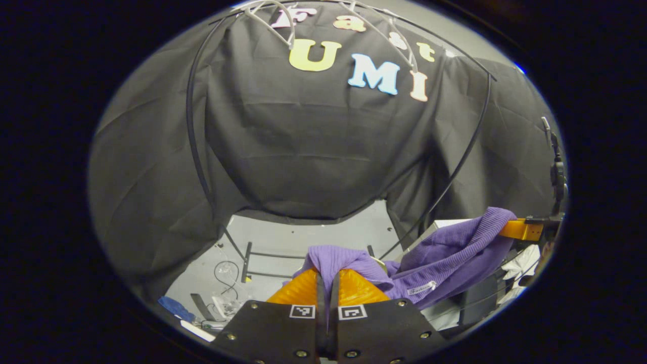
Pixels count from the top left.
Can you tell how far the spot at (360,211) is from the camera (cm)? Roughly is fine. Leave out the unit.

144

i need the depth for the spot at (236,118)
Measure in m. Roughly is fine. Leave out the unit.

0.82

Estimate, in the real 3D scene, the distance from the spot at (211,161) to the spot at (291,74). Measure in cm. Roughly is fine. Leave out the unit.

82

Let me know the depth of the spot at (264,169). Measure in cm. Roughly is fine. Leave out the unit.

105

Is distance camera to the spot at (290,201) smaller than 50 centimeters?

no

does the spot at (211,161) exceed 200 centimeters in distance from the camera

no

